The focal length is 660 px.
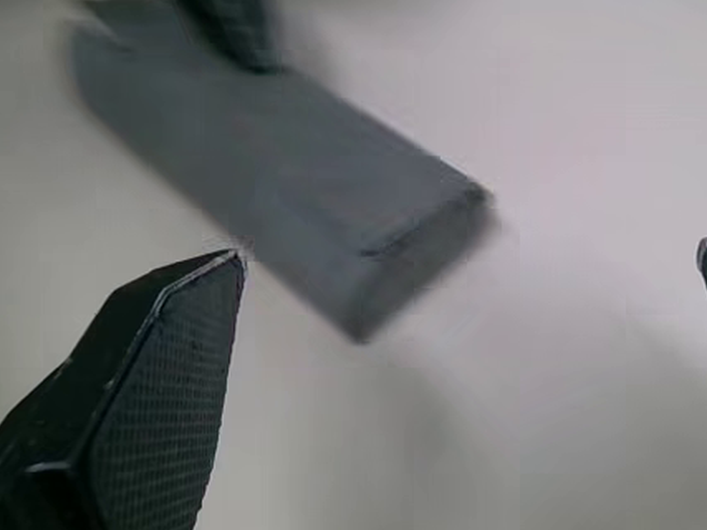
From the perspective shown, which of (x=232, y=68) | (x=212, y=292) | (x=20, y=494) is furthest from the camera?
(x=232, y=68)

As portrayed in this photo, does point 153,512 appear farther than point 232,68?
No

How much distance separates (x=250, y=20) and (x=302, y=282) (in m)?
0.091

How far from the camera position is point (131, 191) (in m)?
0.238

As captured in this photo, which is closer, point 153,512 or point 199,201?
point 153,512

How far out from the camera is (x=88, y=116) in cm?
26.5

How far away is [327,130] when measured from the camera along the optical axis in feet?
0.679

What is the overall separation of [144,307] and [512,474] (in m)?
0.115

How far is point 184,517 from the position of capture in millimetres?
79

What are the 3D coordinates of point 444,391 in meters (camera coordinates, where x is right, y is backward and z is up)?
(0.025, -0.181, -0.035)

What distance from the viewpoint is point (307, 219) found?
18.4 centimetres

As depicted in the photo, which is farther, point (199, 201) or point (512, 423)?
point (199, 201)

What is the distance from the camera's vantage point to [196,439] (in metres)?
0.083

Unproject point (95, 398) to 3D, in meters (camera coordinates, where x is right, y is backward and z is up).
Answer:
(-0.024, -0.064, -0.012)

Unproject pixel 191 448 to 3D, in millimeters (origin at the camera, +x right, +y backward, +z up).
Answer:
(-19, -81, -22)

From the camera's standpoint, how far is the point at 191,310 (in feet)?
0.271

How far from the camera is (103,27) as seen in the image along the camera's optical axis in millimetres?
236

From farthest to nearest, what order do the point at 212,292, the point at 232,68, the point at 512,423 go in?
the point at 232,68 > the point at 512,423 > the point at 212,292

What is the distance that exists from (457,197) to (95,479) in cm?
15.0

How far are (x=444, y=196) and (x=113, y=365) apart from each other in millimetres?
138

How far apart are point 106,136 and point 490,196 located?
0.487 ft

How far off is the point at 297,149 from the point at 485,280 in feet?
0.239

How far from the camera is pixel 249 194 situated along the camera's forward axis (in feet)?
0.655
